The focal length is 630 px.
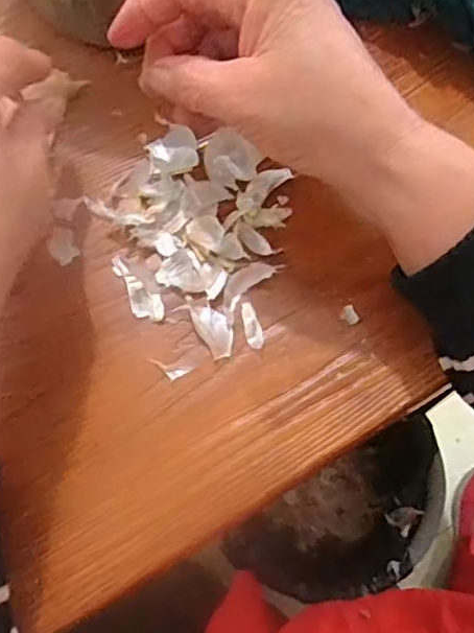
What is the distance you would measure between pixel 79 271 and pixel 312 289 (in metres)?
0.126

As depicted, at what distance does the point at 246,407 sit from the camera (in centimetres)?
32.1

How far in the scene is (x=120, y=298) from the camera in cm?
34.1

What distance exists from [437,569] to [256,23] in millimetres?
920

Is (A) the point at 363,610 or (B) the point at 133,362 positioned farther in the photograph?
(A) the point at 363,610

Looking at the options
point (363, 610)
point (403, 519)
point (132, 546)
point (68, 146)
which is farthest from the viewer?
point (403, 519)

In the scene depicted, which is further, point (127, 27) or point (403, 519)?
point (403, 519)

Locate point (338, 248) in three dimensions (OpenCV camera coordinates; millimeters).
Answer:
(55, -36, 348)

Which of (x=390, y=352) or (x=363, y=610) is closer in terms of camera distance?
(x=390, y=352)

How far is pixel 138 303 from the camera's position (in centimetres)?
33.9

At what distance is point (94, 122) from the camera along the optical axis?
37.6 cm

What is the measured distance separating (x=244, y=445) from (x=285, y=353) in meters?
0.052

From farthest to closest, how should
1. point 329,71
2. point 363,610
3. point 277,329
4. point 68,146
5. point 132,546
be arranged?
point 363,610 > point 68,146 > point 277,329 > point 132,546 > point 329,71

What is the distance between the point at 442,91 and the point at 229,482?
0.252 meters

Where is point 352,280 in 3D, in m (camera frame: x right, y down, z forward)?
(0.061, -0.018, 0.342)

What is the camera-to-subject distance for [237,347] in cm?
33.0

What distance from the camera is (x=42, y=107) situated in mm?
313

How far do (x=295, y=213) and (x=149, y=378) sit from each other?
0.395 feet

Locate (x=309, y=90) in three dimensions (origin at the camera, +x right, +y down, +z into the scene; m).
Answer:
(0.029, -0.090, 0.269)

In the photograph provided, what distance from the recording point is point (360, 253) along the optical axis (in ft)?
1.129

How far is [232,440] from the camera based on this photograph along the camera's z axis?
12.43 inches

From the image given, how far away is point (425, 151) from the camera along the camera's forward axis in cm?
27.1
